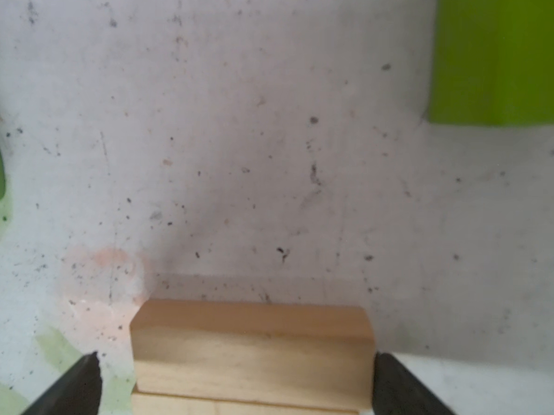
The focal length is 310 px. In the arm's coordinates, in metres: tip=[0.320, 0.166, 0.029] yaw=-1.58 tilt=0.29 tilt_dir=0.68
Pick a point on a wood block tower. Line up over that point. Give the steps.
Wood block tower: at (252, 352)
Going straight down, the gripper lands at: (234, 364)
Error right in the image ~ 0.005 m
Error up in the image ~ 0.005 m
Image right, in the arm's axes = (cos(yaw), sin(yaw)) = (cos(-1.58), sin(-1.58)) = (-0.009, -1.000)
Image up, in the arm's axes = (-sin(yaw), cos(yaw)) = (1.000, -0.009)
Move = error right * image right + error up * image up = 0.005 * (-0.009, -1.000) + 0.005 * (1.000, -0.009) = (0.005, -0.005) m
Goal = tip + move = (0.320, 0.166) + (0.005, -0.005) = (0.325, 0.161) m
Distance to move = sqrt(0.005**2 + (-0.005)**2) = 0.007 m
Lined up before moving (within 0.02 m)? 0.007 < 0.02, so yes
